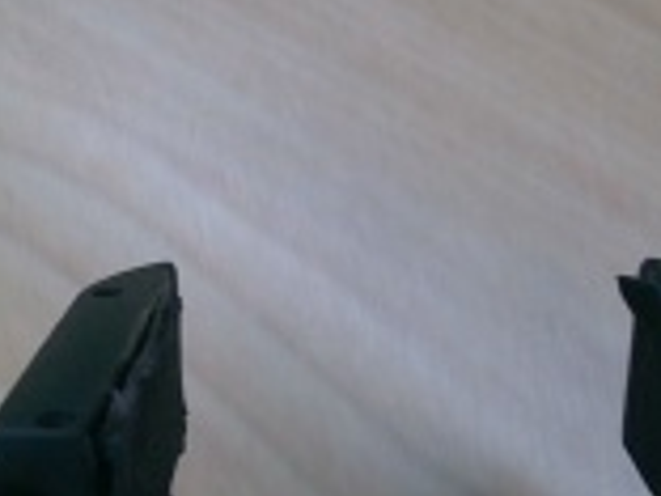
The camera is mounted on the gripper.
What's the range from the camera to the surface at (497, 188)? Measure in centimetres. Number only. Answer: 15.1
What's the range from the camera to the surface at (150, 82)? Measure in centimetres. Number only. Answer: 16.2
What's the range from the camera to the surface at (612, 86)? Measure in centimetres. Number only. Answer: 16.1
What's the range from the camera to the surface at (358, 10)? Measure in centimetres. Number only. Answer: 16.9
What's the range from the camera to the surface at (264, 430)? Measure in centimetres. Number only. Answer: 13.3
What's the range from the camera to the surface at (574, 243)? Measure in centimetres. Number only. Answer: 14.7
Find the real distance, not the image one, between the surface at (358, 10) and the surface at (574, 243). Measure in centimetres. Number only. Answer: 5.9
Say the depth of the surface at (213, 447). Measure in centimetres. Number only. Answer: 13.2
